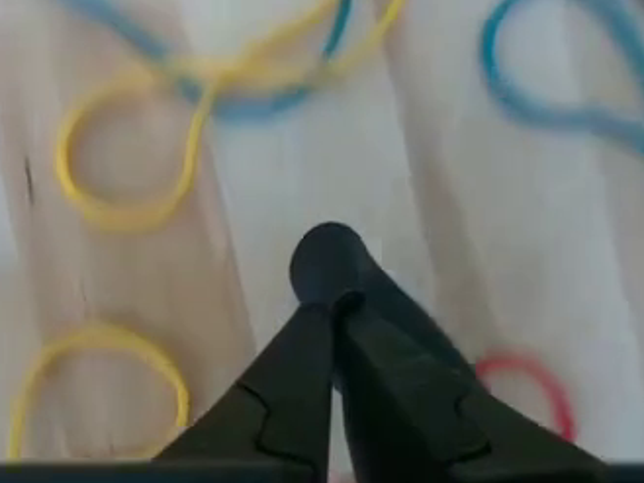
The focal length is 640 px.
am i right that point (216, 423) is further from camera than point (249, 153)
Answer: no
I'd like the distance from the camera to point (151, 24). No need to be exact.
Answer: 13 cm
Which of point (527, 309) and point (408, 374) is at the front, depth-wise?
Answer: point (408, 374)
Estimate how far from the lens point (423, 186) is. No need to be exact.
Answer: 15 cm
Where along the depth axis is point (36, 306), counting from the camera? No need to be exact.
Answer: 13 cm
